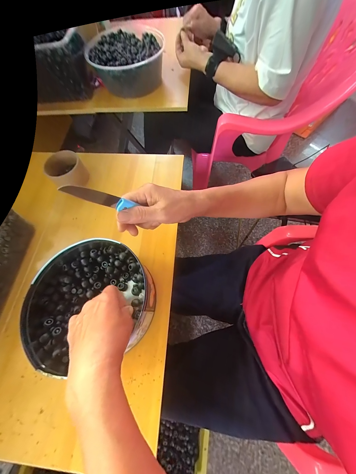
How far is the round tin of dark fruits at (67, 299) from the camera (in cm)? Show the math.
Endpoints: (67, 246), (66, 376)
True size ≈ 22.0 cm
Apparent size = sqrt((67 - 66)^2 + (376 - 246)^2) = 130 px
Focal length ≈ 170 px
Distance from the camera = focal length * true size / apparent size = 170 * 22.0 / 130 = 28.8 cm
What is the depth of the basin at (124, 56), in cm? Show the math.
Endpoints: (85, 59), (162, 59)
True size ≈ 25.6 cm
Apparent size = 162 - 85 = 77 px
Distance from the camera = focal length * true size / apparent size = 170 * 25.6 / 77 = 56.5 cm
